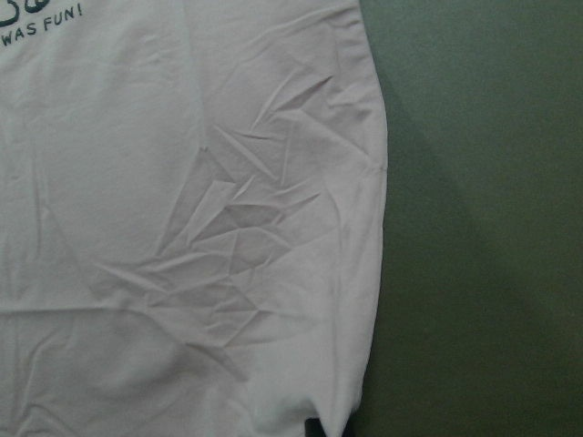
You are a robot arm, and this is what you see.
estimated depth of the spot at (340, 192) ... 24 cm
the spot at (188, 167) or the spot at (485, 284) farther away ... the spot at (188, 167)
distance from camera to the spot at (259, 140) ... 25 cm
distance camera to the spot at (10, 329) ... 26 cm
the spot at (345, 126) depth value ... 25 cm
distance camera to the spot at (243, 172) ... 25 cm
